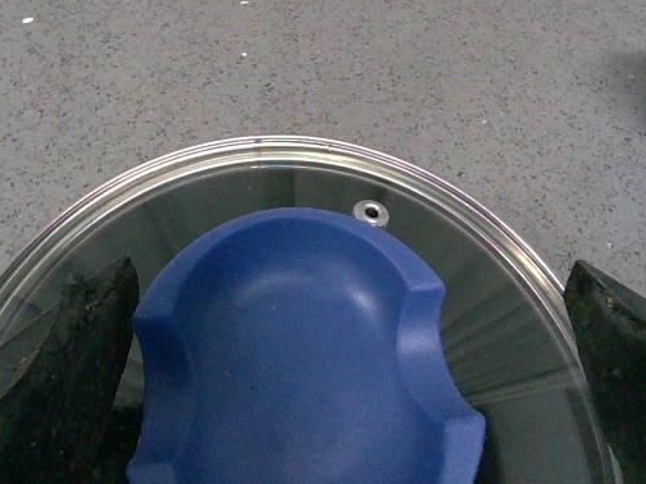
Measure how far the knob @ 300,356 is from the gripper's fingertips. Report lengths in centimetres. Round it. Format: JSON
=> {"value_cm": 2}
